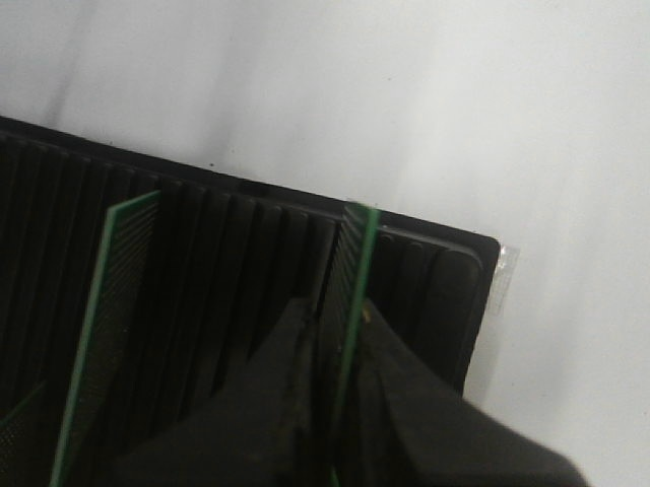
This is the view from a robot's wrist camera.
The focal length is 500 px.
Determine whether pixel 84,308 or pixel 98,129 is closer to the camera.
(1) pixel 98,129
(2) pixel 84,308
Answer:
(2)
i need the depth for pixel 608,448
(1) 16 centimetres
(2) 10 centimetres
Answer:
(1)
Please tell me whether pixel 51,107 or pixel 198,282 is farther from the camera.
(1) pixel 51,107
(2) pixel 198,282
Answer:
(1)
